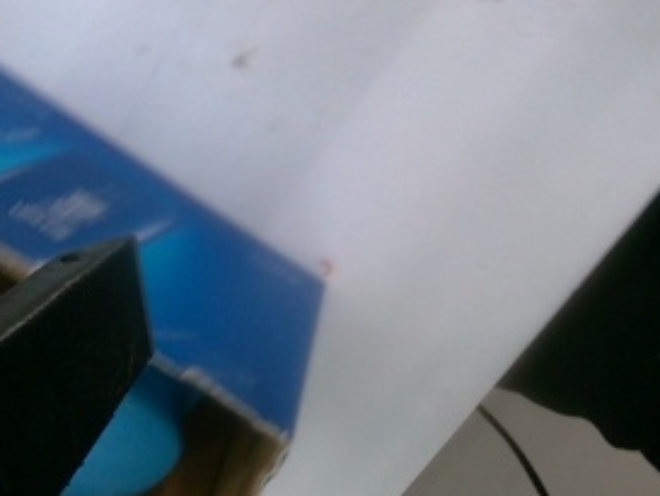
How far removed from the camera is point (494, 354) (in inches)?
13.98

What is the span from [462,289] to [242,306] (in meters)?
0.158

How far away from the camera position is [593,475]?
44.99 inches

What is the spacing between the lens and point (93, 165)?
279 millimetres

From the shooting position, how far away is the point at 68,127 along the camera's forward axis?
11.99 inches

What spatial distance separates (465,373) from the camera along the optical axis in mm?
360

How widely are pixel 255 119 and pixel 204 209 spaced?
2.48 inches

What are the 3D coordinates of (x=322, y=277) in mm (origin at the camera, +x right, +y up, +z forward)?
(-4, -19, 344)

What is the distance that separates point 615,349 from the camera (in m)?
0.456

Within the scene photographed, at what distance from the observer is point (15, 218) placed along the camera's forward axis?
7.69 inches

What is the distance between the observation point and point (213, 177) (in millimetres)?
329

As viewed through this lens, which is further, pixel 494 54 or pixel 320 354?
pixel 320 354

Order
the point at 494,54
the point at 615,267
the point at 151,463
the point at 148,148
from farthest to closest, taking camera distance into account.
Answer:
the point at 615,267
the point at 148,148
the point at 494,54
the point at 151,463

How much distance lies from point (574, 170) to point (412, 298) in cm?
13.0

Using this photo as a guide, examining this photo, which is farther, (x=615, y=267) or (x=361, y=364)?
(x=615, y=267)

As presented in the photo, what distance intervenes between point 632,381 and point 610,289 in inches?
3.51

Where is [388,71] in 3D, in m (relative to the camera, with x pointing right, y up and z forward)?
(0.034, 0.104, 0.307)

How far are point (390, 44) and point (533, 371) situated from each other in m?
0.334

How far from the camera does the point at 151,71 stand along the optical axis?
0.314 m

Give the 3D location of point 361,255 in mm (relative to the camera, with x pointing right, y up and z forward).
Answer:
(21, -5, 339)

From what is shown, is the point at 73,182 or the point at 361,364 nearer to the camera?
the point at 73,182

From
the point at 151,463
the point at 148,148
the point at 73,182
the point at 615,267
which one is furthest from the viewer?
the point at 615,267

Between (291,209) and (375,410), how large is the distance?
0.506ft
